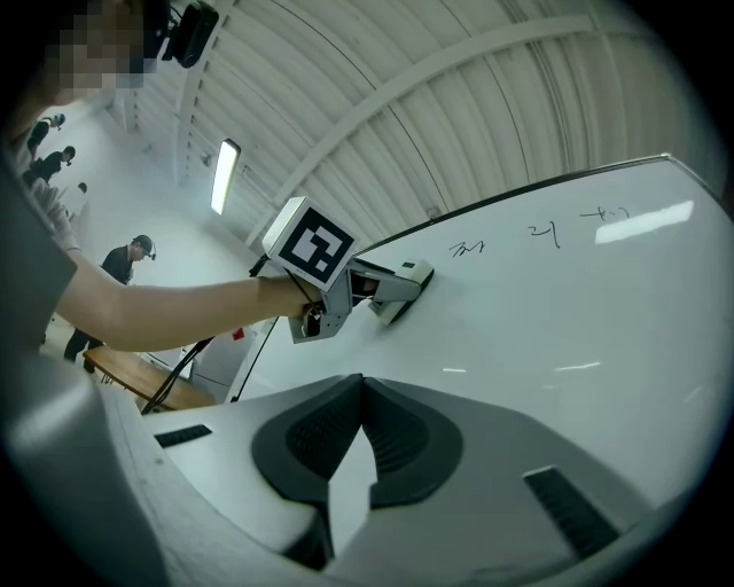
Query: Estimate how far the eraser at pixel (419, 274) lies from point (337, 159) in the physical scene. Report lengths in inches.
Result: 61.6
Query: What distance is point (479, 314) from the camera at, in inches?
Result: 7.2
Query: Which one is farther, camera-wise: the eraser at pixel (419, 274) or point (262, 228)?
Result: point (262, 228)
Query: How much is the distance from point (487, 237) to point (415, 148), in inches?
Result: 51.3
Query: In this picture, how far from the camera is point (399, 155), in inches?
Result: 44.7
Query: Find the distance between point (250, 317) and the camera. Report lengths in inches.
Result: 6.5
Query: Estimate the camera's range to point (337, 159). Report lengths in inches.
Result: 50.4
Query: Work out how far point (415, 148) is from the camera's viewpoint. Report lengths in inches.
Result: 41.4
